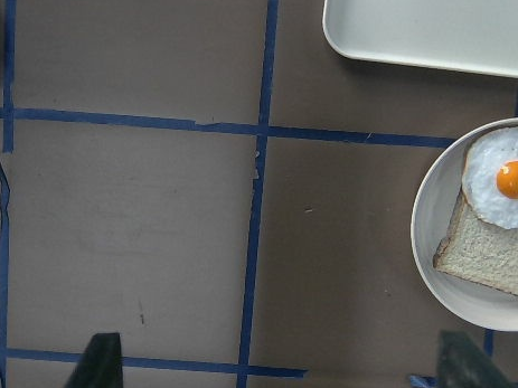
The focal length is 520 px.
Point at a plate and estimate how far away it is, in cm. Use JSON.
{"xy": [481, 305], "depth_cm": 49.0}
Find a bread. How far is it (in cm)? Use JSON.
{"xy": [514, 261], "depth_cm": 48.2}
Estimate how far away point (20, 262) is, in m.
0.504
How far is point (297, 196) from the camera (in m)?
0.496
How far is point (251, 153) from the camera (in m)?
0.492
